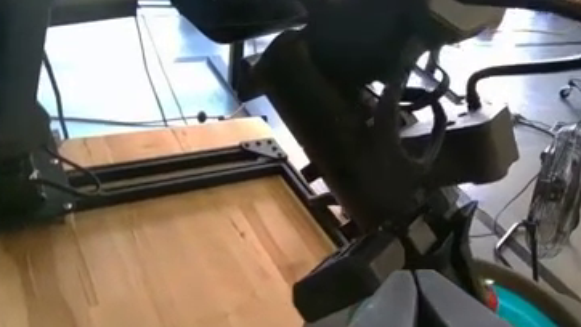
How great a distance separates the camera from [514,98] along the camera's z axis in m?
3.460

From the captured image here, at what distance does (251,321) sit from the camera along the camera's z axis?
0.610 meters

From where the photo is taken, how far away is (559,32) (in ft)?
15.556

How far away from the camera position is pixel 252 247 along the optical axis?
2.348ft

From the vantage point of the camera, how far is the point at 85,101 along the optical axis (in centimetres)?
267.4

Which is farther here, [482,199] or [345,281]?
[482,199]

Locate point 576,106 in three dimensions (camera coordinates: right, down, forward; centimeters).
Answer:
(202.6, -41.3, 344.0)

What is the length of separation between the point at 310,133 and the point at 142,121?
2405 millimetres

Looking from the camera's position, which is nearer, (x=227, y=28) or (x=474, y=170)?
(x=474, y=170)

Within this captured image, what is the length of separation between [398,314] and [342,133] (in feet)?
0.699

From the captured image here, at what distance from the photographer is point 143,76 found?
2.991 metres

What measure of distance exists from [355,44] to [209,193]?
571 mm

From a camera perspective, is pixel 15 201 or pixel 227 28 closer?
pixel 227 28

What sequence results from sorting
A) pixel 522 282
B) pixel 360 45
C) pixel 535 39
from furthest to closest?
pixel 535 39 > pixel 522 282 > pixel 360 45

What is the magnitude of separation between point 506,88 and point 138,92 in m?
2.434

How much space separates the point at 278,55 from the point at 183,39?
129.24 inches

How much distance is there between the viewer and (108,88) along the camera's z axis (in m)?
2.811

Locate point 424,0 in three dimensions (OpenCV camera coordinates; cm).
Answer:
(6.0, -7.3, 23.0)

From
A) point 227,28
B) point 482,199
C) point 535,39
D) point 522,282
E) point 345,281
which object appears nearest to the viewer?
point 345,281

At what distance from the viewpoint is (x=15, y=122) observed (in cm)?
62.3

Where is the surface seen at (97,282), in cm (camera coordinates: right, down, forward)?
(-22.2, 14.1, 63.9)

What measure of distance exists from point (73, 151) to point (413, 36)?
0.718 metres

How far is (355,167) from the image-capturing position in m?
0.287
